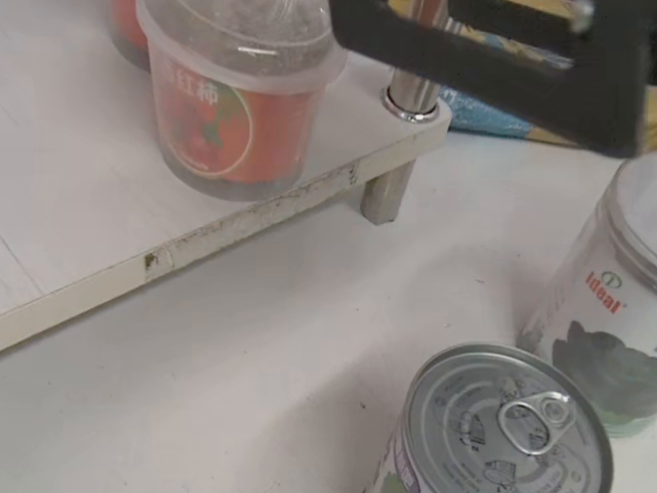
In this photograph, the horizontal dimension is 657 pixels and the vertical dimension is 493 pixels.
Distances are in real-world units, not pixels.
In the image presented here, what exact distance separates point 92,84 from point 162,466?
174 mm

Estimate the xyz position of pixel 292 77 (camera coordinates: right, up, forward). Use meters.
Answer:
(-0.013, 0.056, 0.275)

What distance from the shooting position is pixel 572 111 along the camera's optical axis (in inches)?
5.93

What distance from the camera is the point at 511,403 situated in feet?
0.76

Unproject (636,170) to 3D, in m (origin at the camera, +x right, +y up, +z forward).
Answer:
(0.135, 0.028, 0.313)

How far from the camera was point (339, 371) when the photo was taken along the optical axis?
32.9 centimetres

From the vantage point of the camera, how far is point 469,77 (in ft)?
0.54

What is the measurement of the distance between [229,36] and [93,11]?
14.7cm

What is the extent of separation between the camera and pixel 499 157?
483 mm

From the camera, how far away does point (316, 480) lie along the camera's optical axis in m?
0.28

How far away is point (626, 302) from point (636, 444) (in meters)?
0.09

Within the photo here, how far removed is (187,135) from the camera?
0.28 meters

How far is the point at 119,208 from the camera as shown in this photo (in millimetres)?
286

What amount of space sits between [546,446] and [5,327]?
0.20 meters

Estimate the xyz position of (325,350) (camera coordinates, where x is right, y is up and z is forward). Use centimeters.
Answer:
(-0.1, -5.1, 33.5)

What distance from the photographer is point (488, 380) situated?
0.24 metres
